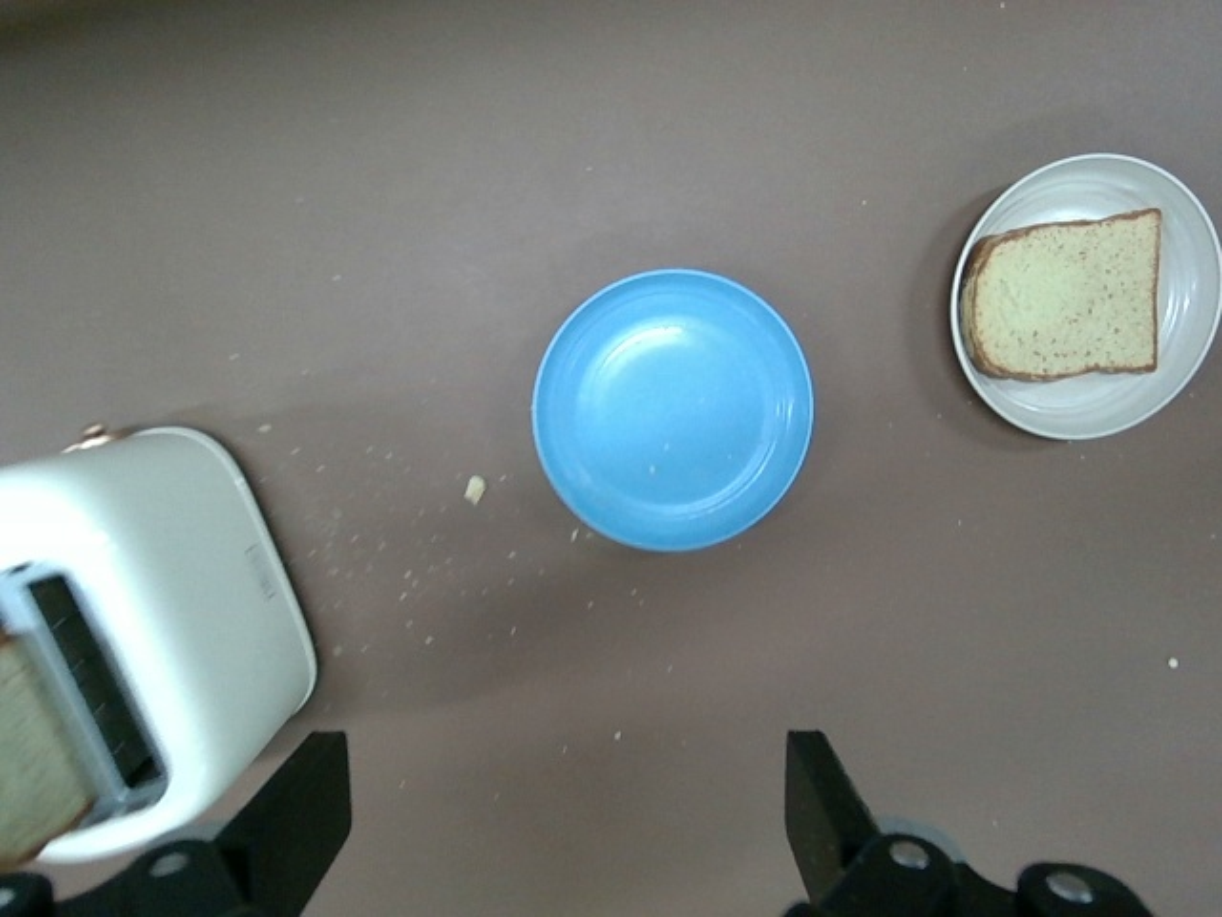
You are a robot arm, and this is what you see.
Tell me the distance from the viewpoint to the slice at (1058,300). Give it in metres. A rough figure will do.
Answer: 0.52 m.
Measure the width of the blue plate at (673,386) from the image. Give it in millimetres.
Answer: 199 mm.
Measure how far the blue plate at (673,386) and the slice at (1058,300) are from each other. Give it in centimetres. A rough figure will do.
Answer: 28 cm.
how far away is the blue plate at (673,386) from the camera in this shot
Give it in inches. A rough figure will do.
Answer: 21 in.
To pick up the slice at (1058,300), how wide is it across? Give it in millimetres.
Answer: 140 mm.
